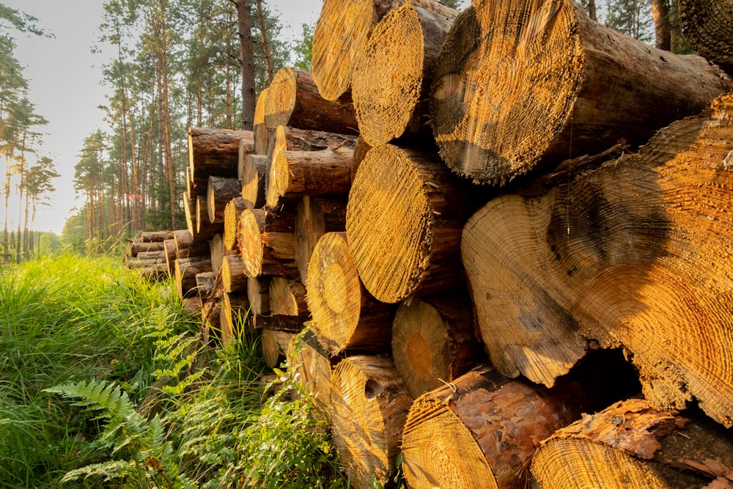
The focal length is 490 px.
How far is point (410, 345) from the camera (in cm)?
116.8
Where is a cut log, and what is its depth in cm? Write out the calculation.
Position in the image: (406, 223)
Edges: (402, 149), (410, 295)
Size in the image = sqrt((410 - 402)**2 + (295 - 149)**2) = 146 px
Physical size ~ 31.0 cm
Distance from the camera = focal length * physical size / size in the image = 490 * 31.0 / 146 = 104.0 cm
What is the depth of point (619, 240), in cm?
73.5
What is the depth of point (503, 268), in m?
0.907
